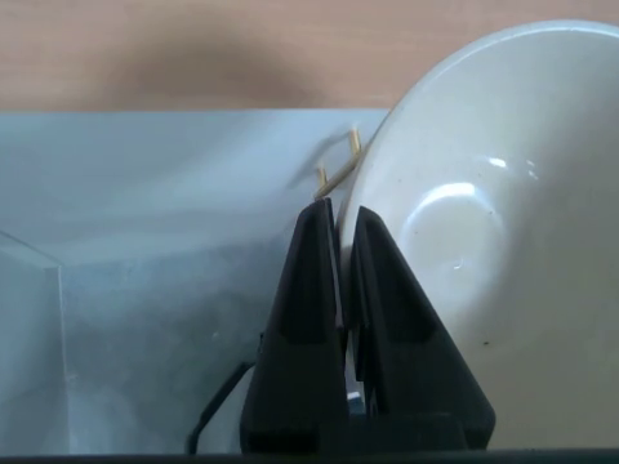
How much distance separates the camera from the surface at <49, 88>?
Estimated at 8.6in.
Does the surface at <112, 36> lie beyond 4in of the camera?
yes
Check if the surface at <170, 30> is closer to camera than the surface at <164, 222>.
yes
